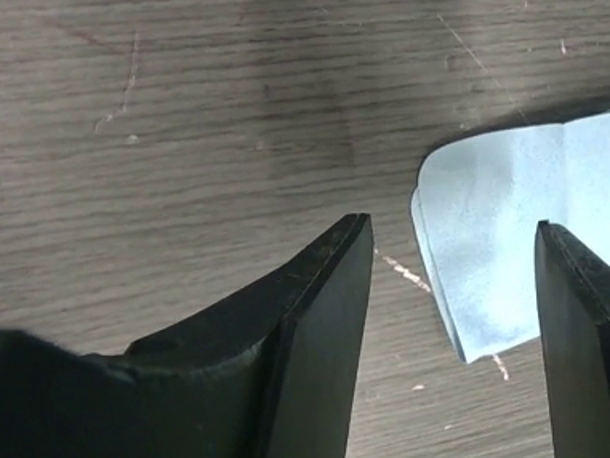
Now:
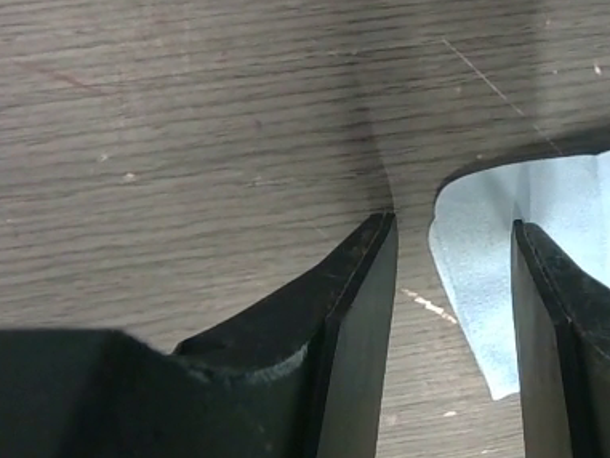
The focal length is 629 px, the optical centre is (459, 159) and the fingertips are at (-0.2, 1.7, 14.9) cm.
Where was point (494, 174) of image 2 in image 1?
[475, 142]
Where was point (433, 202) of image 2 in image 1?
[418, 169]
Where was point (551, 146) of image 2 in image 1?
[522, 117]
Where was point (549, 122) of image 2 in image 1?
[522, 95]
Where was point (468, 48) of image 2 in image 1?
[458, 25]
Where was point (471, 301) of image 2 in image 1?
[447, 268]
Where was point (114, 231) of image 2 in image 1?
[108, 196]
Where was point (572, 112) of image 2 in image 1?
[541, 87]
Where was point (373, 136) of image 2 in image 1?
[371, 104]
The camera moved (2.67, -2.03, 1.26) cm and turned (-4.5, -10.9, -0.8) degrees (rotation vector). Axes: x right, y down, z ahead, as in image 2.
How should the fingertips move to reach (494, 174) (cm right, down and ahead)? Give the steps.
In image 1: (475, 142)
Lens distortion: small
Without the rotation = (475, 142) rotated by (4.5, 10.9, 0.8) degrees = (598, 92)
Shift in x = 598 - 494 = 104 px
Pixels from centre = 598 - 459 = 139 px
Depth = (focal length · move right - pixels from centre · move ahead) / shift = (629 · 2.67 - 139 · 1.26) / 104 = (1679.43 - 175.14) / 104 = 1504.29 / 104 = 14.5 cm
Right of the camera = (x - centre x) · depth / focal length = (494 - 459) · 14.5 / 629 = 0.8 cm
Down from the camera = (y - centre y) · depth / focal length = (174 - 159) · 14.5 / 629 = 0.3 cm
From the fingertips = (right, down, depth) - fingertips = (0.8, 0.3, 14.5) - (-0.2, 1.7, 14.9) = (1.0, -1.4, -0.4) cm
Between the fingers? maybe
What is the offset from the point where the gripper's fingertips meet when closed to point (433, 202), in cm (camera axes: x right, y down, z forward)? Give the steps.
In image 1: (418, 169)
Lens distortion: small
Without the rotation = (418, 169) rotated by (4.5, 10.9, 0.8) degrees = (538, 120)
Shift in x = 538 - 433 = 105 px
Pixels from centre = 538 - 459 = 79 px
Depth = (focal length · move right - pixels from centre · move ahead) / shift = (629 · 2.67 - 79 · 1.26) / 105 = (1679.43 - 99.54) / 105 = 1579.89 / 105 = 15.0 cm
Right of the camera = (x - centre x) · depth / focal length = (433 - 459) · 15.0 / 629 = -0.6 cm
Down from the camera = (y - centre y) · depth / focal length = (202 - 159) · 15.0 / 629 = 1.0 cm
From the fingertips = (right, down, depth) - fingertips = (-0.6, 1.0, 15.0) - (-0.2, 1.7, 14.9) = (-0.4, -0.7, 0.1) cm
Between the fingers? maybe
